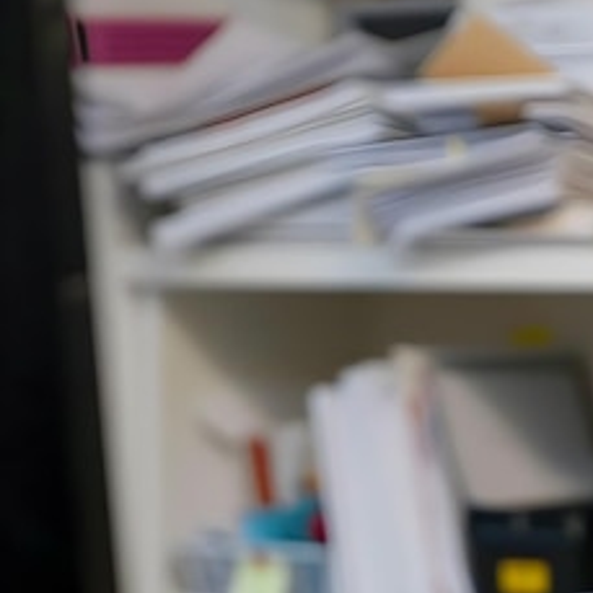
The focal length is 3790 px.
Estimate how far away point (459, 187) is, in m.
4.022
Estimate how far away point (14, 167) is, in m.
1.678
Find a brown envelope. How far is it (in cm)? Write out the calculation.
Position in the image: (482, 53)
Edges: (433, 50), (552, 66)
Apparent size = √((552 − 433)² + (66 − 50)²) = 120 px
Physical size ≈ 12.7 cm
Distance = focal length × physical size / apparent size = 3790 × 12.7 / 120 = 401.1 cm
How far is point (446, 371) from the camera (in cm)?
426.8
